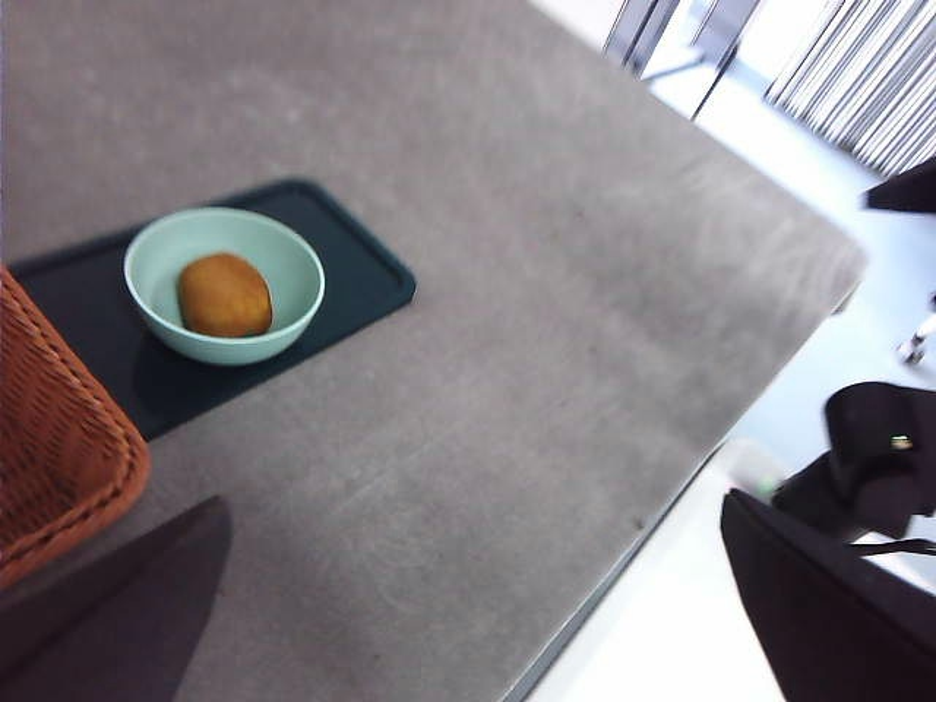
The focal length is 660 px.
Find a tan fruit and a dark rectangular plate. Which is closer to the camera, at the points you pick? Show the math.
Tan fruit: pixel (224, 294), depth ≈ 43.7 cm
Dark rectangular plate: pixel (350, 262), depth ≈ 55.6 cm
Comparison: 43.7 < 55.6
Answer: tan fruit
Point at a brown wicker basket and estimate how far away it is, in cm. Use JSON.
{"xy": [46, 439], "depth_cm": 36.5}
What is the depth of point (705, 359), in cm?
62.6
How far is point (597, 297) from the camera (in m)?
0.63
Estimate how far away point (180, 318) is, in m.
0.46
